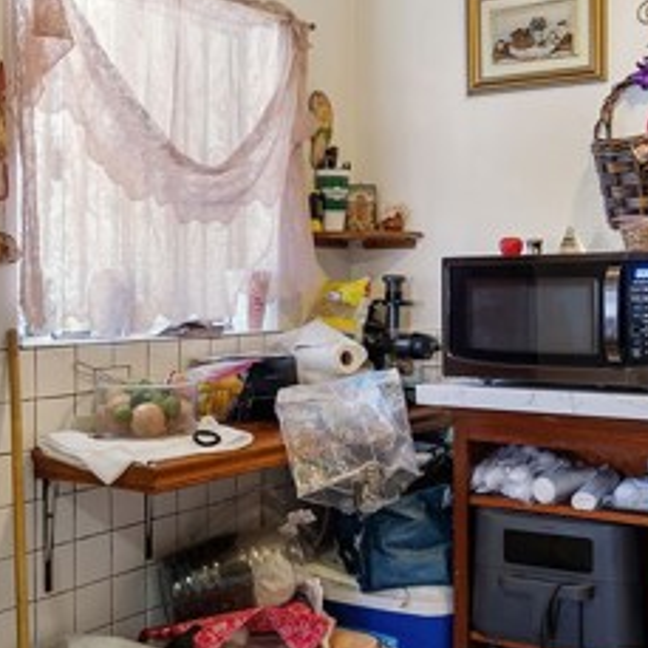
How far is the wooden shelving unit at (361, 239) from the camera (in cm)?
298.8
